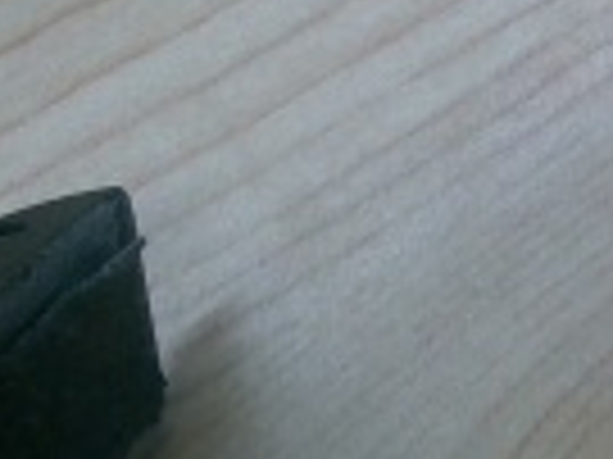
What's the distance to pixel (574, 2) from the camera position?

11.3 centimetres

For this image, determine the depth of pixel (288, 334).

10.8 centimetres

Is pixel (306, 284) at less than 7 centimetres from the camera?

no

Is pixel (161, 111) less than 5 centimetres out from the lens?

no

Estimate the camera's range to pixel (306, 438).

10.3 centimetres

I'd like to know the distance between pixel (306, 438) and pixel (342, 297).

1.5 centimetres

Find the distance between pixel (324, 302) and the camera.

10.8 centimetres

